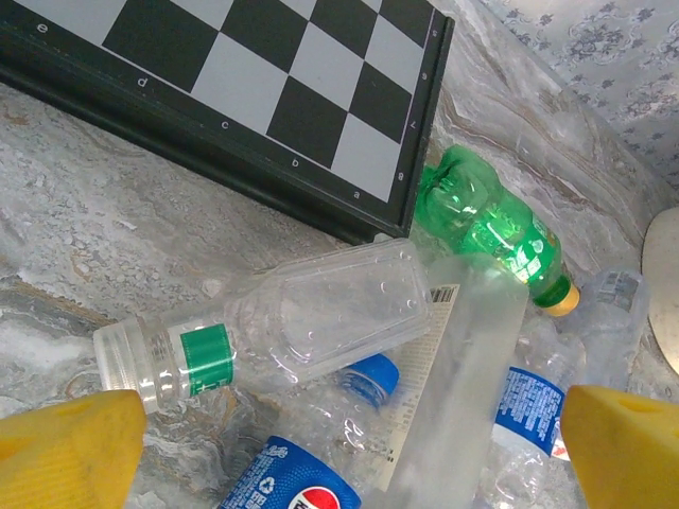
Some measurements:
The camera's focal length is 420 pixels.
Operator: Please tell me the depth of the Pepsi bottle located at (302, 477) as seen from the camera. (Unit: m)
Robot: 0.182 m.
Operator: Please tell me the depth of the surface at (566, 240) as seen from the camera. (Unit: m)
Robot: 0.407 m.
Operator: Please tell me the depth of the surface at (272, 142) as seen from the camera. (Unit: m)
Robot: 0.213 m.
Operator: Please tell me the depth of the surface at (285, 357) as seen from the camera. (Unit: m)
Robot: 0.185 m.
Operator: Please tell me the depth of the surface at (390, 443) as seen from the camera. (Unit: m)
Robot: 0.223 m.
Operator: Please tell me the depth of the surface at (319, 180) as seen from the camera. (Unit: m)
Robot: 0.225 m.
